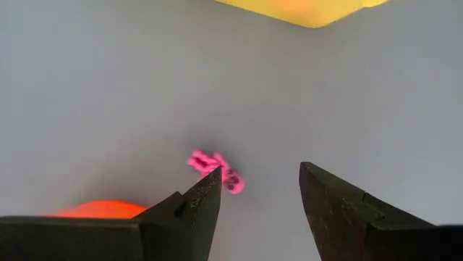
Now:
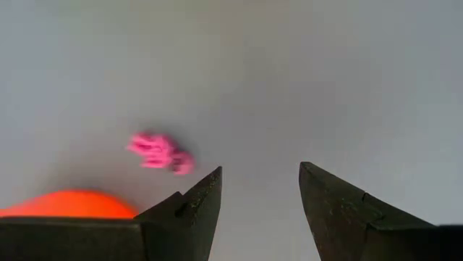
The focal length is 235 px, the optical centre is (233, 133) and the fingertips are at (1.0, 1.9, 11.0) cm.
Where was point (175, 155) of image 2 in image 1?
[232, 174]
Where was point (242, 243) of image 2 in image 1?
out of view
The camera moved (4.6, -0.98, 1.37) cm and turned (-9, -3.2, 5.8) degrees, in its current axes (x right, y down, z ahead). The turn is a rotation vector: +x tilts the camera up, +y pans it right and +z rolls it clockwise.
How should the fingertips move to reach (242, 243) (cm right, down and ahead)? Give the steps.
Match in image 1: out of view, so can't triangulate
Depth ≈ 15.4 cm
Right of the camera = (x − centre x) × depth ÷ focal length = (242 − 233) × 15.4 ÷ 235 = 0.6 cm
Down from the camera = (y − centre y) × depth ÷ focal length = (243 − 133) × 15.4 ÷ 235 = 7.2 cm
Offset = (right, down, depth) − fingertips = (0.6, 7.2, 15.4) − (1.0, 1.9, 11.0) = (-0.4, 5.3, 4.4) cm
Is that point where the fingertips would close? no
